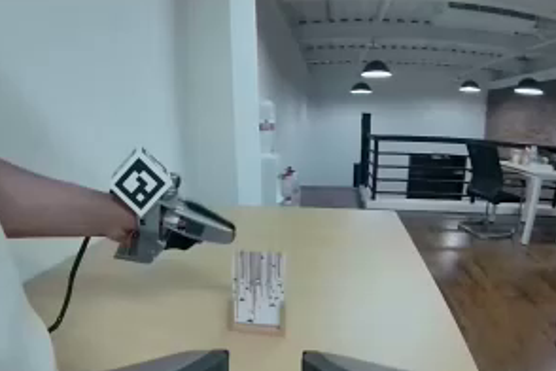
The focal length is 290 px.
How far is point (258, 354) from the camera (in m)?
0.437
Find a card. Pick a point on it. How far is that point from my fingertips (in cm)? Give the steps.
Where the fingertips would meet: pixel (249, 350), depth ≈ 10.7 cm
Card: pixel (258, 282), depth ≈ 48.3 cm
Forward = object depth − fingertip depth = 48.3 − 10.7 = 37.6 cm
Right of the fingertips ≈ -0.8 cm
Down from the fingertips ≈ 6.3 cm
Total distance = √(forward² + right² + down²) = √(37.6² + (-0.8)² + 6.3²) = 38.1 cm
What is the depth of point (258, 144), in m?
1.870
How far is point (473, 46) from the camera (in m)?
3.876
